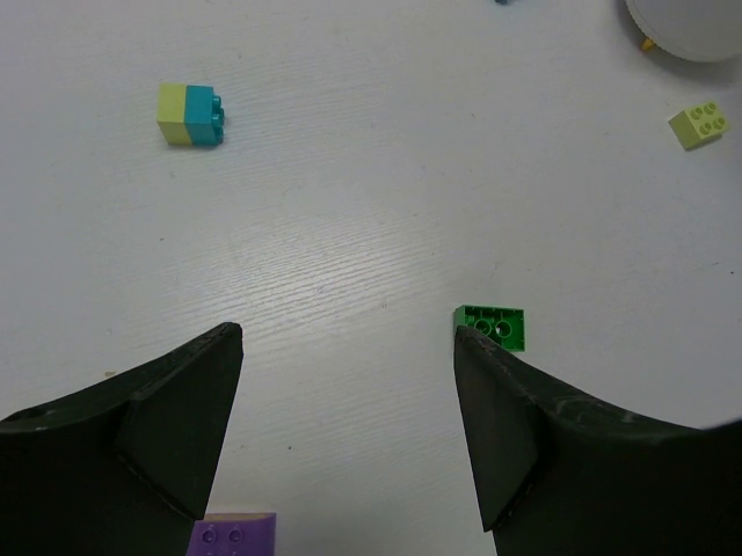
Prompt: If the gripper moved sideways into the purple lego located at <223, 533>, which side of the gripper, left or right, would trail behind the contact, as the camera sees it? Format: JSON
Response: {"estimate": "right"}

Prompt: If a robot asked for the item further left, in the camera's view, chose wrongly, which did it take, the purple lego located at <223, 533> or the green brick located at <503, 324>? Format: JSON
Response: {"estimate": "the green brick"}

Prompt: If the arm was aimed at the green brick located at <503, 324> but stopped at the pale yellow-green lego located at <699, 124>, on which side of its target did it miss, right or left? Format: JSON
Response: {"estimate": "right"}

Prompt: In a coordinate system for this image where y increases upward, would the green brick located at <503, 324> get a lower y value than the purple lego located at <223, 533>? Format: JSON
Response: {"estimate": "no"}

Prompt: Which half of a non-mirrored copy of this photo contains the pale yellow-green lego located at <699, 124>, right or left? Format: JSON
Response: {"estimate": "right"}

